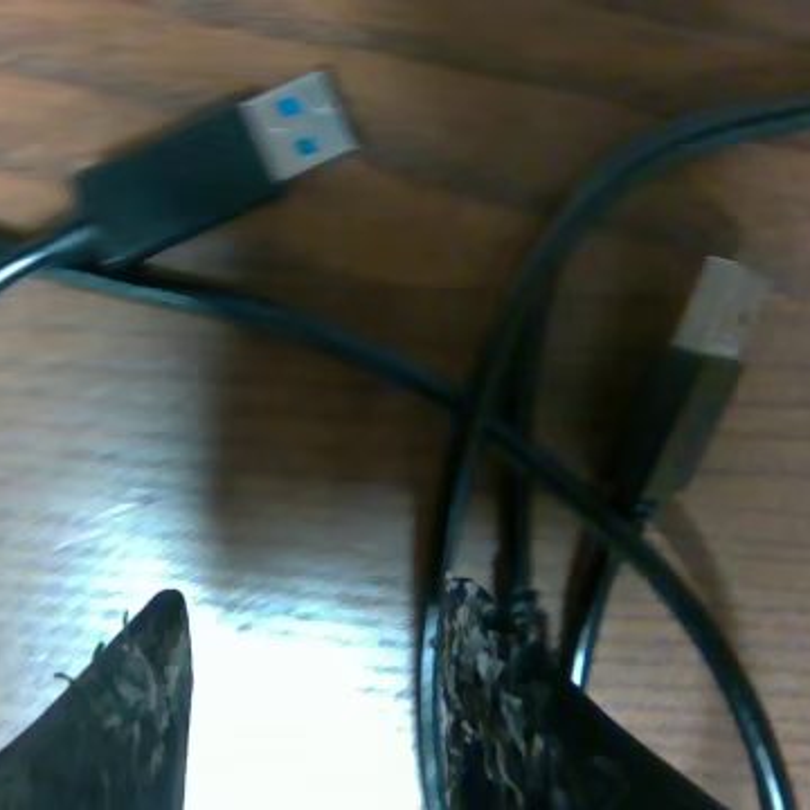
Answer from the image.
Q1. How far does the USB plug at (208, 169) extend at its longest? Answer in a sentence.
A1. Physically, the USB plug at (208, 169) is about 4 centimetres in length.

Q2. distance camera the USB plug at (208, 169)
Answer in a sentence.
A2. The z-distance from the camera to the USB plug at (208, 169) is 10 centimetres.

